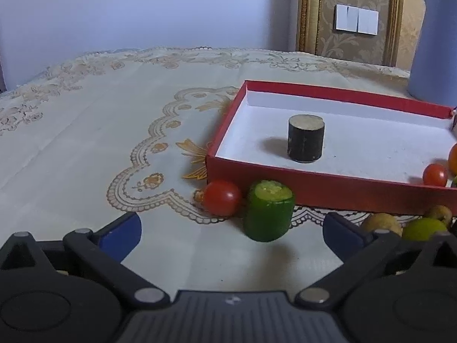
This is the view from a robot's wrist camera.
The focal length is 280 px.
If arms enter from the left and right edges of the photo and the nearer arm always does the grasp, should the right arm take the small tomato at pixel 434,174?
yes
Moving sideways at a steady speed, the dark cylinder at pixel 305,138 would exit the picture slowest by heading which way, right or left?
left
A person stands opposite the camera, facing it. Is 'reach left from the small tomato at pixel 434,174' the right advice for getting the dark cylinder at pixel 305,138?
no
